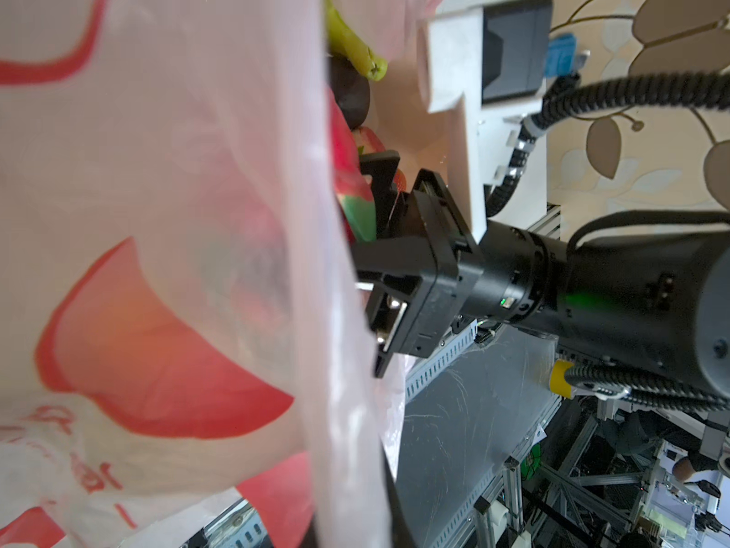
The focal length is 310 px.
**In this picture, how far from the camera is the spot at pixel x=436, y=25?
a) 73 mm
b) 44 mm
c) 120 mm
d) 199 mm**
c

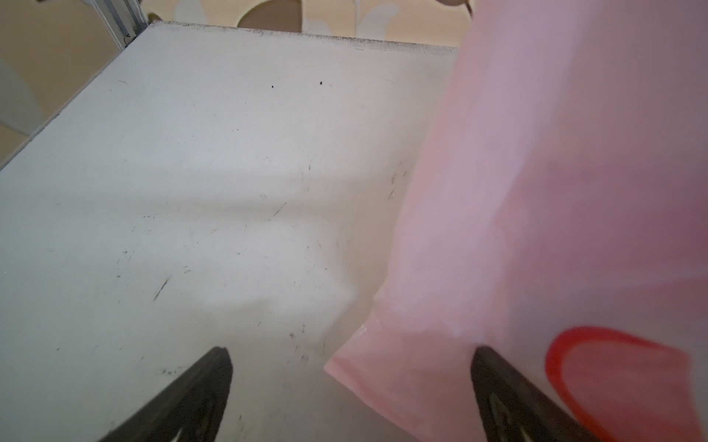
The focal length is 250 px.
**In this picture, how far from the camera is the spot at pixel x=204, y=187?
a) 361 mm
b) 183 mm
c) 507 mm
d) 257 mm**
b

